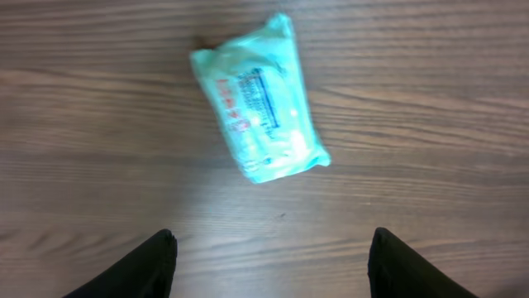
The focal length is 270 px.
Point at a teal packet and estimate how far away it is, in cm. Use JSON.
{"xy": [249, 74], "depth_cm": 19.6}
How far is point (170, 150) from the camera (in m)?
0.24
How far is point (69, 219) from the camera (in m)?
0.27
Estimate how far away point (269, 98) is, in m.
0.20
